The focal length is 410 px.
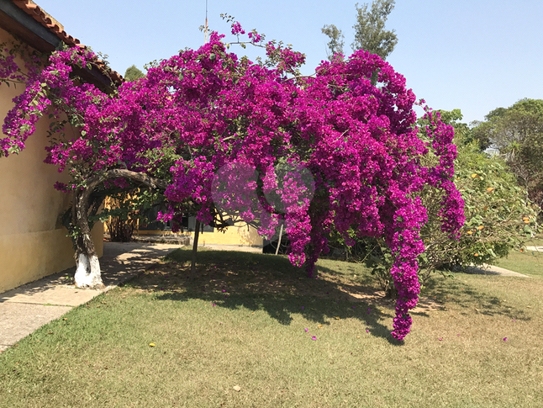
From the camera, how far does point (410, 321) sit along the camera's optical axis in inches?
224

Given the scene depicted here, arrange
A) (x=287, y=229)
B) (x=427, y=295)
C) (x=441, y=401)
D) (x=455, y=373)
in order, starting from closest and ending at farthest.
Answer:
1. (x=441, y=401)
2. (x=455, y=373)
3. (x=287, y=229)
4. (x=427, y=295)

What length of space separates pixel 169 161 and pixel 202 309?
239cm

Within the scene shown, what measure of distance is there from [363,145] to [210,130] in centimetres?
223

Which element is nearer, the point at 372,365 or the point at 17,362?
the point at 17,362

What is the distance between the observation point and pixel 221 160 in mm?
6046

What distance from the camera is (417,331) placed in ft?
20.9

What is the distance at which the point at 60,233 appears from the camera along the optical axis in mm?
8353

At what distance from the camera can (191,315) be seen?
6.18 m

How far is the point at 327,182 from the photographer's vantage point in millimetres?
5877

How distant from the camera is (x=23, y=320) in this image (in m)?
5.39

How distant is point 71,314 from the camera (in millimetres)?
5775

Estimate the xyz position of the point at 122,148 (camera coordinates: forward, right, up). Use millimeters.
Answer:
(6623, -2418, 900)

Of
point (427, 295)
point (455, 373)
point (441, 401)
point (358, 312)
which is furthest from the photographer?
point (427, 295)

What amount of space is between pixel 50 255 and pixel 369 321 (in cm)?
617

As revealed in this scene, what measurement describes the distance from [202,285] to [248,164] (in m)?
3.48

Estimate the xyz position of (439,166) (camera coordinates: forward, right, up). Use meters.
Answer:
(6.18, 2.49, 0.56)

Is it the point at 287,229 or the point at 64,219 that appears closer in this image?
the point at 287,229

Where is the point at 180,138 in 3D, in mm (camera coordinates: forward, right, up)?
(6385, -1421, 1022)

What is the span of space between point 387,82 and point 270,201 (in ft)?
8.25

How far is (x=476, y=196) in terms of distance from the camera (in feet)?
26.3

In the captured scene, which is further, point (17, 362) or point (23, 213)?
point (23, 213)

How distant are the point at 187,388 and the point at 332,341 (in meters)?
2.31
